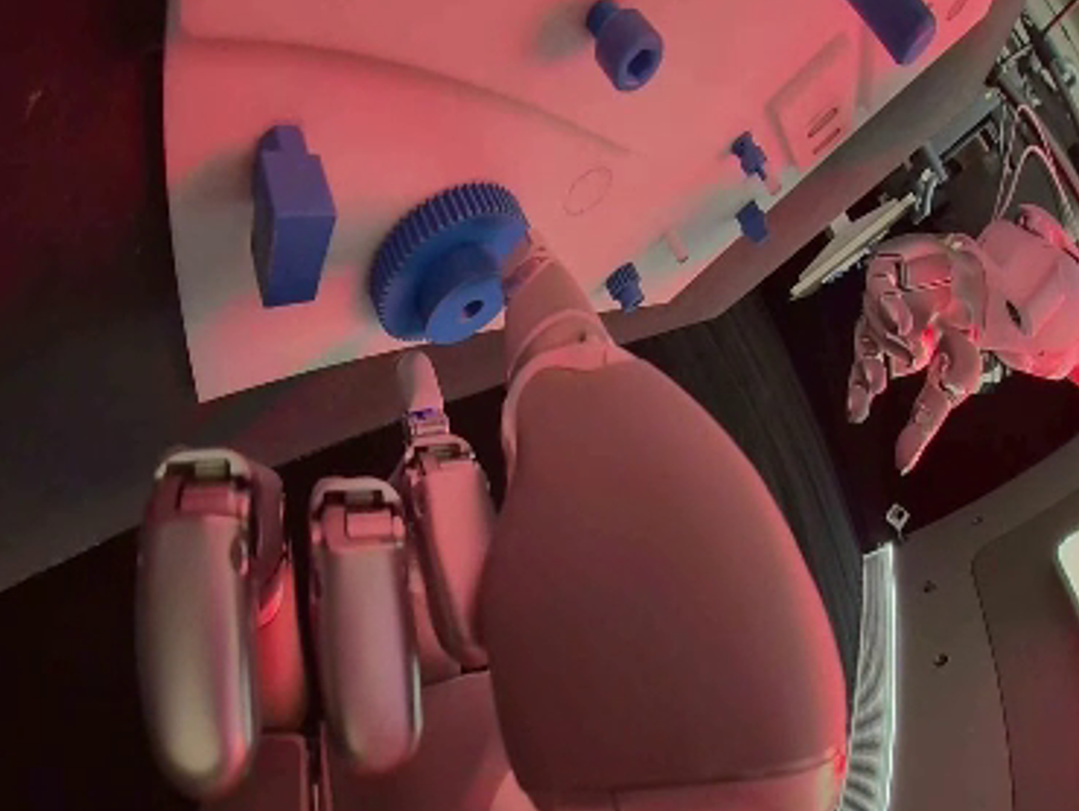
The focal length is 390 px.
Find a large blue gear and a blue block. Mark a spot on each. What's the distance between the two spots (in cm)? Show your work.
Large blue gear: at (435, 278), depth ≈ 12.2 cm
Blue block: at (295, 214), depth ≈ 6.2 cm
Offset in the image plane ≈ 1.7 cm
Depth offset = 12.2 - 6.2 = 6.0 cm
Distance = √(offset in the image plane² + depth offset²) = √(1.7² + 6.0²) = 6.2 cm
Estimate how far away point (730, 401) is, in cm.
120.1
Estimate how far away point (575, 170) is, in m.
0.135
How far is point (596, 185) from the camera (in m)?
0.149
